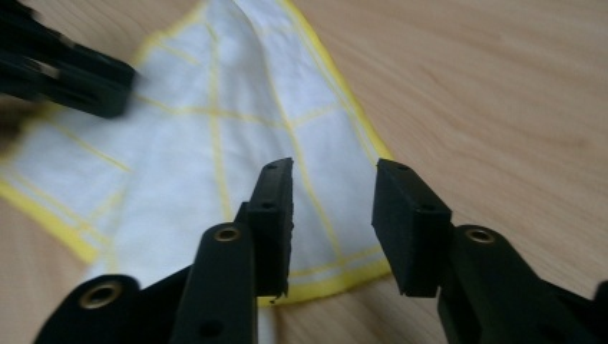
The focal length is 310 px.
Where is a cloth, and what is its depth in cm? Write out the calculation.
Position in the image: (128, 182)
Opposite edges: (88, 275), (353, 98)
Size in the image = sqrt((353 - 88)**2 + (275 - 98)**2) = 319 px
True size ~ 16.8 cm
Depth = focal length * true size / size in the image = 310 * 16.8 / 319 = 16.3 cm
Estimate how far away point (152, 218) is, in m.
0.154
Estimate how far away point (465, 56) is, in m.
0.205
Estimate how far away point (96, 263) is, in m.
0.148
